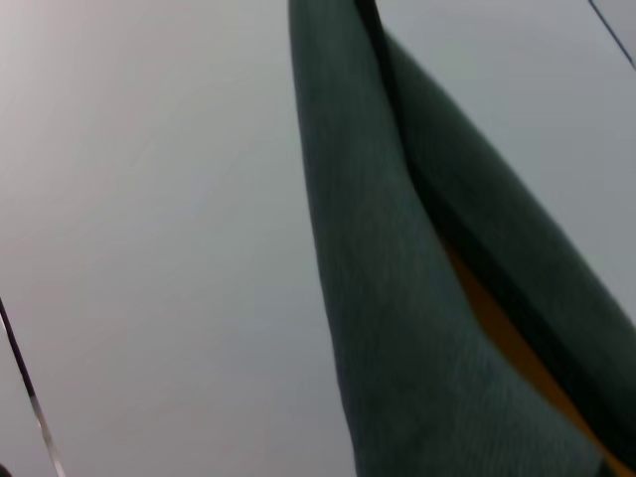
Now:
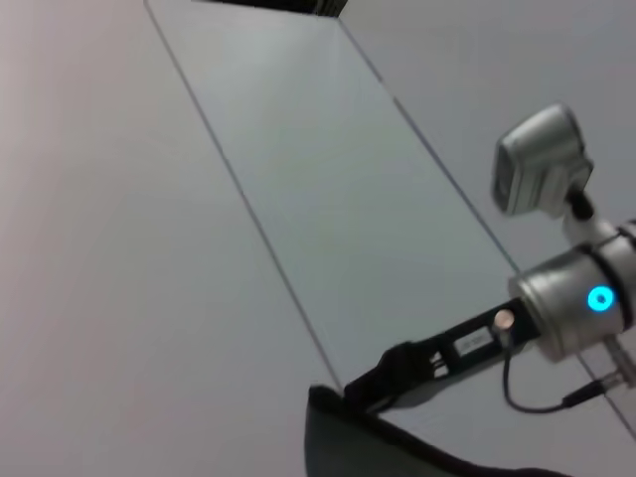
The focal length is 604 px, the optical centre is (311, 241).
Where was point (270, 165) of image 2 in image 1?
out of view
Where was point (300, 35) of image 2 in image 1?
out of view
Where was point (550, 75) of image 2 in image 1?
out of view
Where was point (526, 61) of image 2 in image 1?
out of view
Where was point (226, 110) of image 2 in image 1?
out of view
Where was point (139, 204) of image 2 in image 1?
out of view
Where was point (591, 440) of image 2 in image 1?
out of view
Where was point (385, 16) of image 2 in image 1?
out of view
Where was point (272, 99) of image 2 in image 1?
out of view
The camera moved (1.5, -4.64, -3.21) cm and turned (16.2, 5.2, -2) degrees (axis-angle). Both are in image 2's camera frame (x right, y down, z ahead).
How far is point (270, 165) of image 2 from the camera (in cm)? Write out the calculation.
Match in image 1: out of view, so can't triangulate
Depth ≈ 70.8 cm
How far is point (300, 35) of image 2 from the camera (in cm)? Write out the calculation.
Match in image 1: out of view, so can't triangulate
Depth ≈ 90.7 cm
